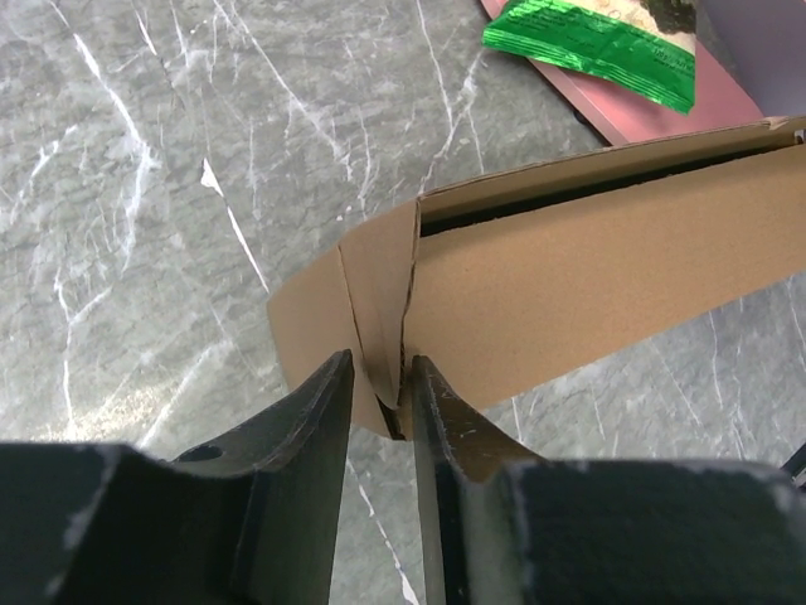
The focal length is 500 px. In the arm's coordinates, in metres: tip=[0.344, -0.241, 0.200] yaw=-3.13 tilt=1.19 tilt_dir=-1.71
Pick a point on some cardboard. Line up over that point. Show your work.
Cardboard: pixel (549, 265)
Spot straight below the gripper: (378, 365)
Error right in the image ≈ 0.058 m
Error up in the image ≈ 0.038 m
Image right, in the arm's axes = (cos(yaw), sin(yaw)) = (cos(-3.13), sin(-3.13)) = (-1.000, -0.012)
Image up, in the arm's axes = (-sin(yaw), cos(yaw)) = (0.012, -1.000)
Move = error right × image right + error up × image up = 0.058 × (-1.000, -0.012) + 0.038 × (0.012, -1.000) = (-0.058, -0.039) m
Target = tip + move = (0.344, -0.241) + (-0.058, -0.039) = (0.286, -0.280) m
Length of the move = √((-0.058)² + (-0.039)²) = 0.070 m
Lined up already (within 0.02 m)? 0.070 ≥ 0.02, so no
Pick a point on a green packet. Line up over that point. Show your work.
Green packet: pixel (636, 44)
Spot straight below the gripper: (378, 365)
Error right in the image ≈ 0.230 m
Error up in the image ≈ 0.280 m
Image right, in the arm's axes = (cos(yaw), sin(yaw)) = (cos(-3.13), sin(-3.13)) = (-1.000, -0.012)
Image up, in the arm's axes = (-sin(yaw), cos(yaw)) = (0.012, -1.000)
Move = error right × image right + error up × image up = 0.230 × (-1.000, -0.012) + 0.280 × (0.012, -1.000) = (-0.227, -0.283) m
Target = tip + move = (0.344, -0.241) + (-0.227, -0.283) = (0.117, -0.524) m
Length of the move = √((-0.227)² + (-0.283)²) = 0.363 m
Lined up already (within 0.02 m)? 0.363 ≥ 0.02, so no
